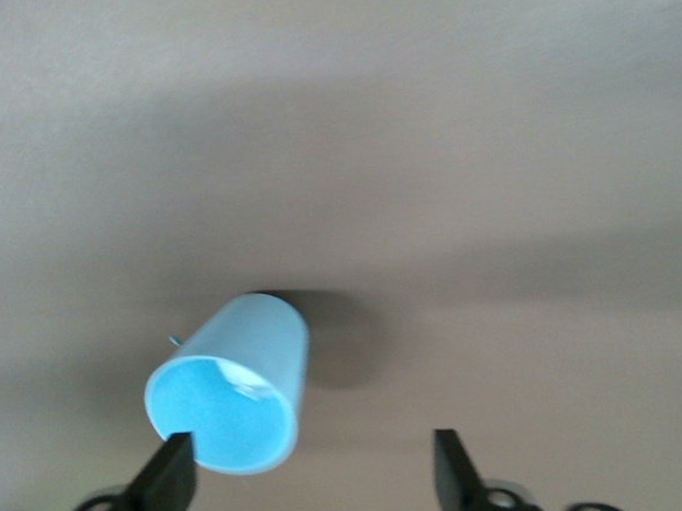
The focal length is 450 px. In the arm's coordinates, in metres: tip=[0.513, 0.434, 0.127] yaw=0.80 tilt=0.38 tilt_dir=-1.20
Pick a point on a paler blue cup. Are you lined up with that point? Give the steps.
Paler blue cup: pixel (245, 426)
Going straight down, the gripper lands at: (359, 284)
Error right in the image ≈ -0.052 m
Error up in the image ≈ -0.052 m
Image right, in the arm's axes = (cos(yaw), sin(yaw)) = (cos(0.80), sin(0.80)) = (0.697, 0.717)
Image up, in the arm's axes = (-sin(yaw), cos(yaw)) = (-0.717, 0.697)
Move = error right × image right + error up × image up = -0.052 × (0.697, 0.717) + (-0.052) × (-0.717, 0.697) = (0.001, -0.074) m
New position = tip + move = (0.513, 0.434) + (0.001, -0.074) = (0.514, 0.360) m
Length of the move = √(0.001² + (-0.074)²) = 0.074 m
Lined up (within 0.02 m)? 0.074 ≥ 0.02, so no
